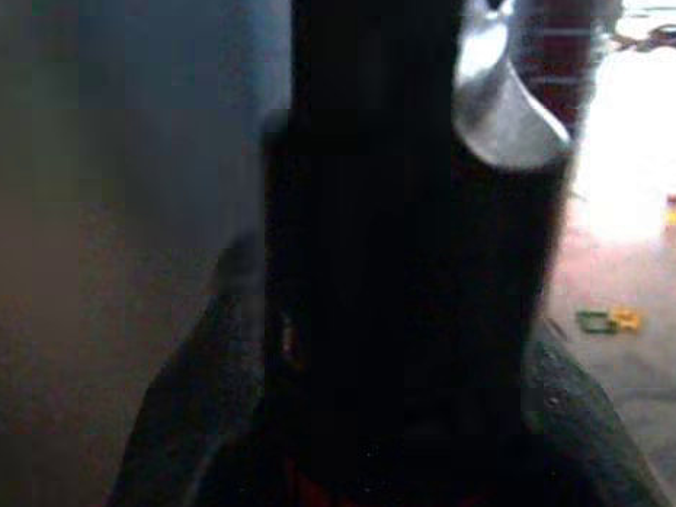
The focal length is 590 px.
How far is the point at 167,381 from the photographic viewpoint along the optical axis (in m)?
0.066

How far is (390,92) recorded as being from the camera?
0.174 feet

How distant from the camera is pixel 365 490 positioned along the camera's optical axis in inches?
2.38

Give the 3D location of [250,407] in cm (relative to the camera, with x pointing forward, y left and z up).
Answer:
(6.1, 0.9, -1.6)

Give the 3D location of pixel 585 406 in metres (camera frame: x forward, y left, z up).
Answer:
(0.064, -0.026, -0.016)

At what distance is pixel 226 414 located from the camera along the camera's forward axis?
0.198ft

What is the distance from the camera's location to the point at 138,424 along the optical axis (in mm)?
63

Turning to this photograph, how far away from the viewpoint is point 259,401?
0.203 ft

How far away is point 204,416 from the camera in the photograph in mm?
61

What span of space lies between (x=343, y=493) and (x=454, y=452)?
12mm

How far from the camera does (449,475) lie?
61 mm

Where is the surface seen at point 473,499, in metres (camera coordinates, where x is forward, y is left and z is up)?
(0.062, -0.014, -0.025)

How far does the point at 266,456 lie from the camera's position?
2.39 inches
